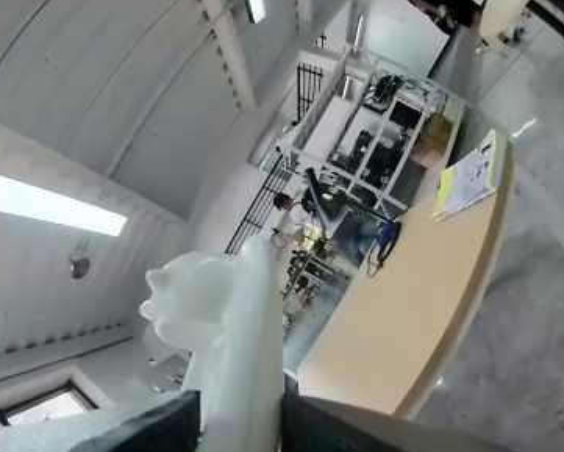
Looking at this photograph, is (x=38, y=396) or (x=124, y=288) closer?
(x=38, y=396)

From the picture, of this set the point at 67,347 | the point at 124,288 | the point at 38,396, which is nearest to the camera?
the point at 38,396

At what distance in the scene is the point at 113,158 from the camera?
5.502ft

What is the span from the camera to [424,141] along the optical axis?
2.57m

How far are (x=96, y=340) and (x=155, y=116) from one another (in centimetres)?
255.5

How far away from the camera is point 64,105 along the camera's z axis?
3.687 ft

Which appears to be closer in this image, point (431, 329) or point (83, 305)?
point (431, 329)

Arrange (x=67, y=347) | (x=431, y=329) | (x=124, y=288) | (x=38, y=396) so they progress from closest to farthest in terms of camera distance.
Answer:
(x=431, y=329)
(x=38, y=396)
(x=67, y=347)
(x=124, y=288)

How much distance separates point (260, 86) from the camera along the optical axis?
3331mm

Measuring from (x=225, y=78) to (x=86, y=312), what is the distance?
10.050 ft

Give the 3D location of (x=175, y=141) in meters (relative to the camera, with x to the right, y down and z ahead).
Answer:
(-1.070, -0.923, 2.342)

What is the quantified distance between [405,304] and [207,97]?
107.61 inches

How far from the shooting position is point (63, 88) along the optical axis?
1063 millimetres

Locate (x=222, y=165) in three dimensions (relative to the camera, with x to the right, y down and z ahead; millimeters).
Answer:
(-770, -834, 3156)

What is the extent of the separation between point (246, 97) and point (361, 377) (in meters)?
3.31

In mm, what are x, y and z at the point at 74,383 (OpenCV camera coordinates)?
(-2119, 1543, 1504)

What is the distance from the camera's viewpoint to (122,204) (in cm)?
195.6

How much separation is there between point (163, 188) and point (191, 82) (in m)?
1.14

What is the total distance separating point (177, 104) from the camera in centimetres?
212.1

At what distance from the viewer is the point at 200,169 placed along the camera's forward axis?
3.01 m

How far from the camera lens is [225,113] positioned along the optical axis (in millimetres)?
2951

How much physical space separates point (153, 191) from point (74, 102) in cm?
125.1

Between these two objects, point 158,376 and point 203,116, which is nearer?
point 158,376
